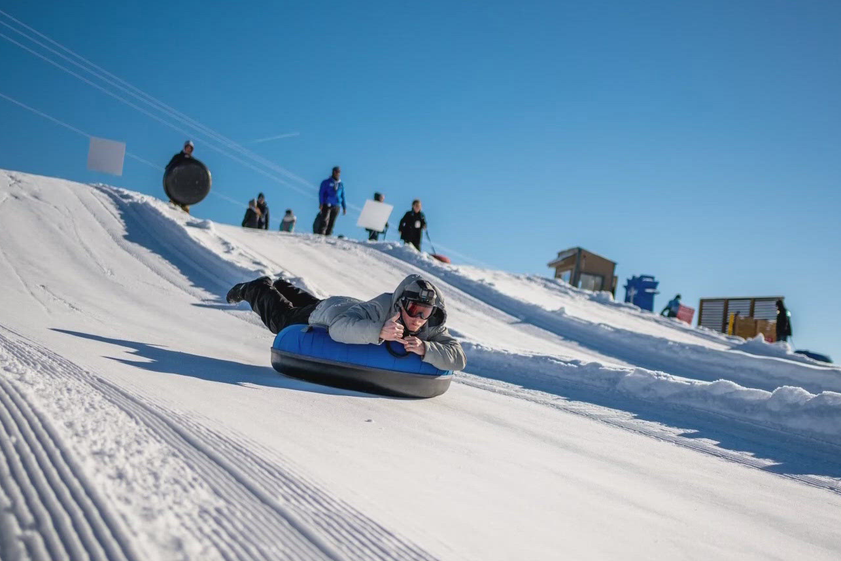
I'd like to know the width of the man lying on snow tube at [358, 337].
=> 1.6 feet
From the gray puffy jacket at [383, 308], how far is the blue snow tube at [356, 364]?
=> 1.2 feet
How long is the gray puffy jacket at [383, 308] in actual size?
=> 2.8 feet
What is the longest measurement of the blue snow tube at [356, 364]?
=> 3.4 feet
